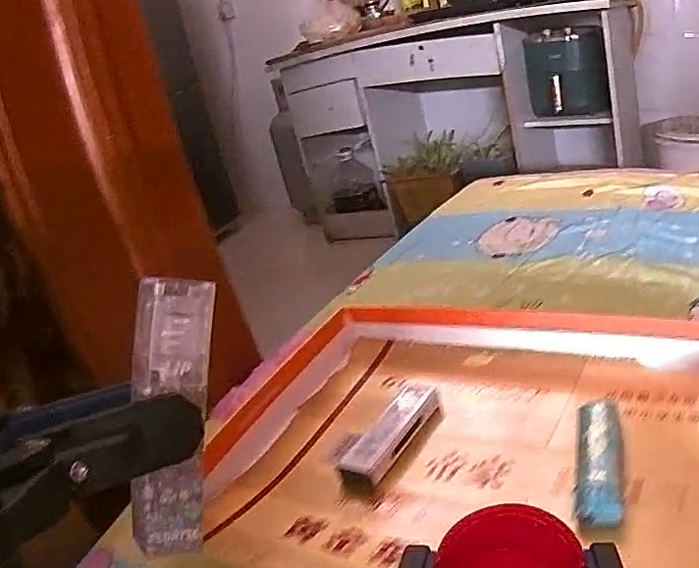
[request] Kindly provide the distance between the spot at (463, 151) and the spot at (416, 216). Measure in metres.
[reply] A string stretched from the spot at (463, 151) to the spot at (416, 216) would measure 0.28 metres.
[request] distance from camera to the spot at (232, 7)? Measure in metres.
[reply] Measured from the camera, the spot at (232, 7) is 2.73 metres away.
[request] Which is farther away in this picture, the spot at (219, 10) or the spot at (463, 151)?
[reply] Between the spot at (219, 10) and the spot at (463, 151), the one lying at greater depth is the spot at (219, 10).
[request] how far between the spot at (344, 147) and the spot at (232, 7)
Measure in metres.
[reply] Going straight from the spot at (344, 147) to the spot at (232, 7) covers 1.14 metres.
